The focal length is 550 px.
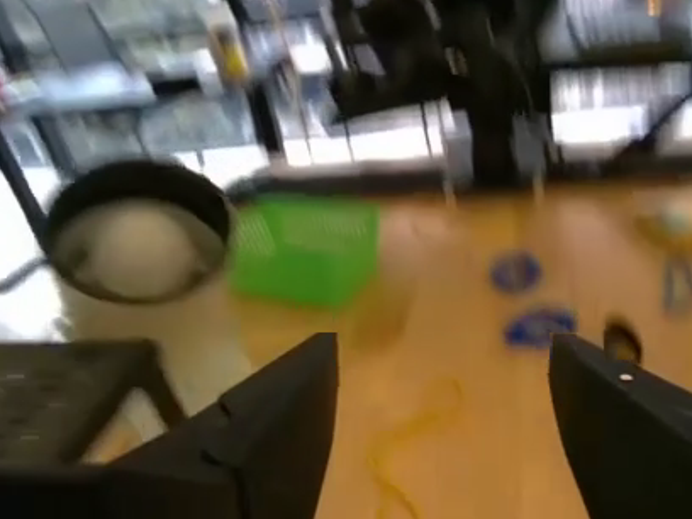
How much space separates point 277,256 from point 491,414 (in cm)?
24.5

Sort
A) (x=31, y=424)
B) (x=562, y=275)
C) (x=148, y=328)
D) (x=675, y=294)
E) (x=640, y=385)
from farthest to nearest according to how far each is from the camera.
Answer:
(x=562, y=275)
(x=675, y=294)
(x=148, y=328)
(x=31, y=424)
(x=640, y=385)

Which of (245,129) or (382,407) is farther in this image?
(245,129)

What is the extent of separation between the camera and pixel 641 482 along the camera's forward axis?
0.232 feet

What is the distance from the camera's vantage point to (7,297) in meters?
2.541

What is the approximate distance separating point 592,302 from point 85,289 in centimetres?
37.6

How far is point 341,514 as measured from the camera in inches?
12.82

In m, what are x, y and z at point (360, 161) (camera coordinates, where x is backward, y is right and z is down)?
(-0.797, 0.022, -0.141)

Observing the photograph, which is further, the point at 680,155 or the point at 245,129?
the point at 245,129

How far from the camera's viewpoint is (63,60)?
3.372 m

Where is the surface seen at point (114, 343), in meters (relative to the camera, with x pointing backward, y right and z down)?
(-0.249, -0.101, 0.037)

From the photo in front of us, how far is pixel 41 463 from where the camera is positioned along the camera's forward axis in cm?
19.2

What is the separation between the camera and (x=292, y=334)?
491 millimetres

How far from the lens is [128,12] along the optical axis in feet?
11.222

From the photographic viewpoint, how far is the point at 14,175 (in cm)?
278.9

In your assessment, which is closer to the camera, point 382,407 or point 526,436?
point 526,436

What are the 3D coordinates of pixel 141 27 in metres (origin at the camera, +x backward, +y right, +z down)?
(-3.429, -1.230, -1.403)

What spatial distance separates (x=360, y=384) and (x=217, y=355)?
4.85 inches

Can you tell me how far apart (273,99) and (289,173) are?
5.601 ft

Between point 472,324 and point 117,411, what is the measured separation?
305 millimetres

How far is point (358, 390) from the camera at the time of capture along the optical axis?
415mm

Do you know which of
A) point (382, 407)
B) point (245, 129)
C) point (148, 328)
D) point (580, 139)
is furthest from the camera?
point (245, 129)

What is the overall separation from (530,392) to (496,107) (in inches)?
14.43
